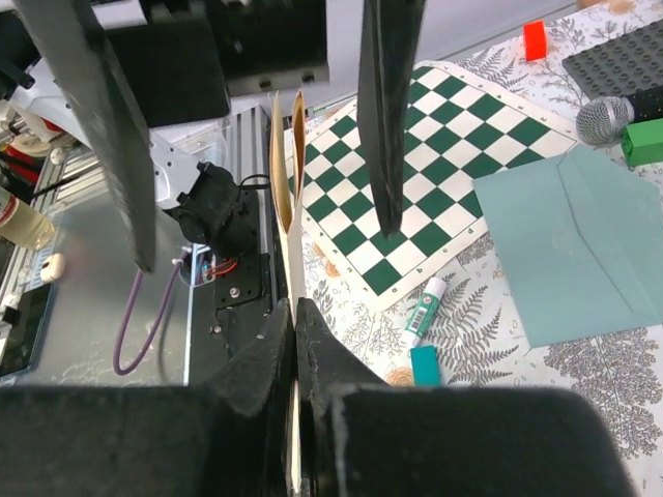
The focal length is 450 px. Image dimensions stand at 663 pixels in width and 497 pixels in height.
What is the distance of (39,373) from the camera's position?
667 mm

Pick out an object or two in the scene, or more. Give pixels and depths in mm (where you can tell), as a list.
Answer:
- letter (280, 171)
- teal envelope (576, 243): 483 mm

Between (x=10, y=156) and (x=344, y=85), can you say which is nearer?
(x=344, y=85)

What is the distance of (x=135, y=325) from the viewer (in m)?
0.65

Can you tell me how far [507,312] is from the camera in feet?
1.55

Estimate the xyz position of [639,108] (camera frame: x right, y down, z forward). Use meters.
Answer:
(0.328, -0.150, 0.501)

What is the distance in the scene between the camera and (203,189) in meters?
0.54

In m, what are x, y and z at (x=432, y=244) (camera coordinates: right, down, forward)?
(0.119, -0.004, 0.543)

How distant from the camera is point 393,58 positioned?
0.15 m

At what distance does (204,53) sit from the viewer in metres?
0.18

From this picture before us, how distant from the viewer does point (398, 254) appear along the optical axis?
0.55 m

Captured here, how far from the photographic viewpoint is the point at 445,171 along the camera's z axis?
0.59m

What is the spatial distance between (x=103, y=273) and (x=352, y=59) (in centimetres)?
56.5

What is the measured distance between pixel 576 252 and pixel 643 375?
0.13 meters

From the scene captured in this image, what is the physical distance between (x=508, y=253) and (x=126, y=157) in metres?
0.44

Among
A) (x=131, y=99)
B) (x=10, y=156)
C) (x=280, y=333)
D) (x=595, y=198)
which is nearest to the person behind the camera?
(x=280, y=333)

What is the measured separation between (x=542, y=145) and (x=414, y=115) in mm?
183

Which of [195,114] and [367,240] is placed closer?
[195,114]
